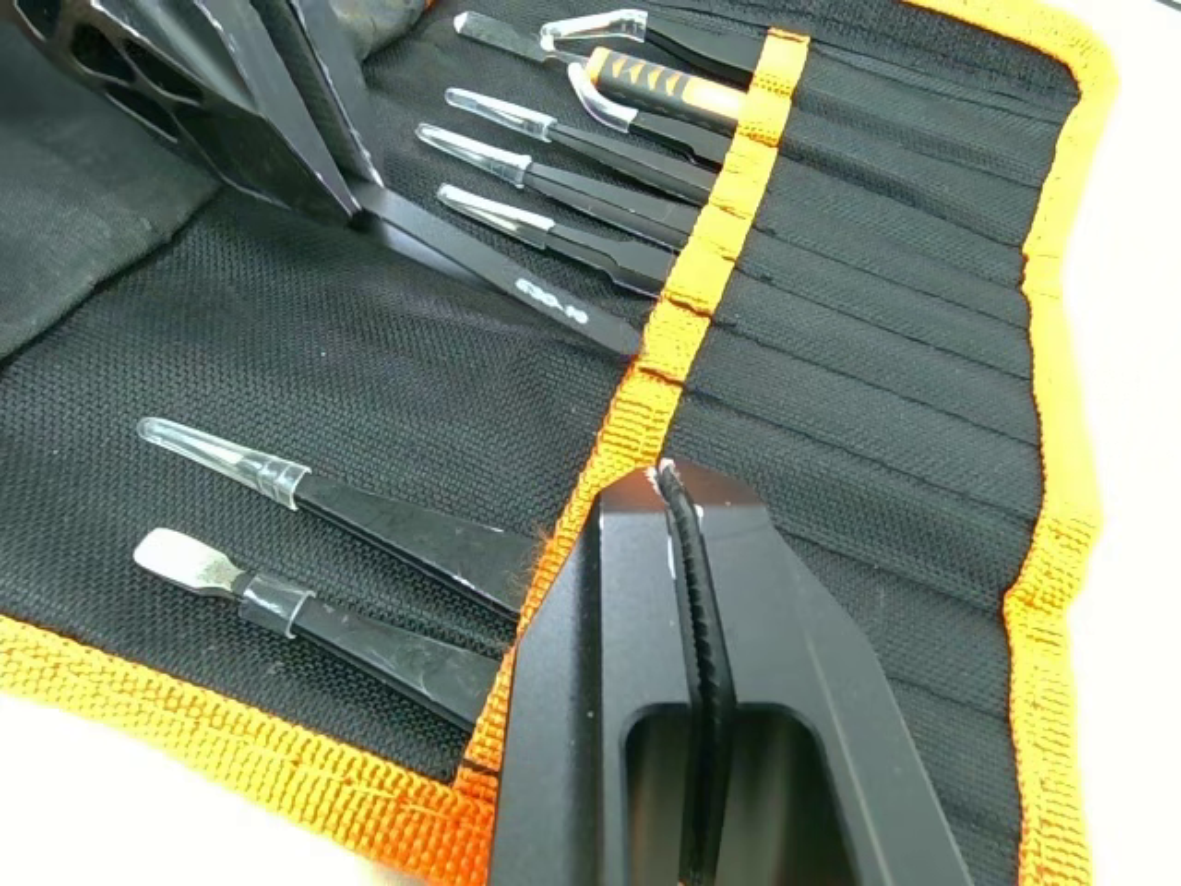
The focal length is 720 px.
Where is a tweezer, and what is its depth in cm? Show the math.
Location: (657, 220)
Edge pixels: (423, 141), (691, 230)
Apparent size = sqrt((691 - 423)^2 + (230 - 141)^2) = 282 px
Physical size: about 5.9 cm
Distance = focal length * physical size / apparent size = 720 * 5.9 / 282 = 15.1 cm
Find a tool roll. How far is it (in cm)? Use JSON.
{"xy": [855, 333], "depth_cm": 13.4}
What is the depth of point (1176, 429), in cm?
12.8
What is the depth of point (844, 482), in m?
0.113
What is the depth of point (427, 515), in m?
0.104
